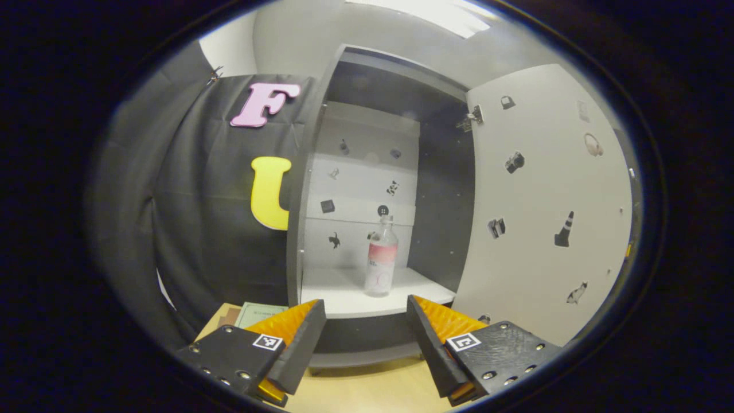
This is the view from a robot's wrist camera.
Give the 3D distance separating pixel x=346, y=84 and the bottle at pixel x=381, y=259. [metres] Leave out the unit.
0.523

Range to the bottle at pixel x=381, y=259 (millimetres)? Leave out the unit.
374

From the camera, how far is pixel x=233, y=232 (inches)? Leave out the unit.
22.8

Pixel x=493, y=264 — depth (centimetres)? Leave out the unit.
29.0

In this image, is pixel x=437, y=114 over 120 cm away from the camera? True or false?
False

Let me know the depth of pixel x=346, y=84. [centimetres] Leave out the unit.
39.6

